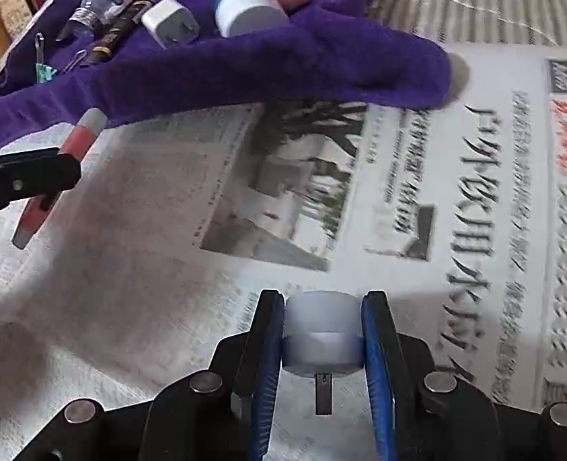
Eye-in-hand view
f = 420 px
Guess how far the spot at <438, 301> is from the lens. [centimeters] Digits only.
13.3
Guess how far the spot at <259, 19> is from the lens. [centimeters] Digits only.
19.0
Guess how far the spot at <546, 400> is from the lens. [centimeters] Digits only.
10.4
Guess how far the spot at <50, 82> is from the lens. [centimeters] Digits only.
23.5
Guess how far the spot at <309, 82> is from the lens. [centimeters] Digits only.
18.2
